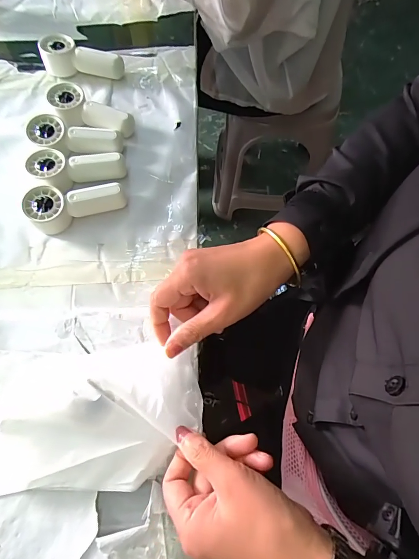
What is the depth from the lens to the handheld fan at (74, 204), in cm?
39.4
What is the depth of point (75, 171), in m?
0.397
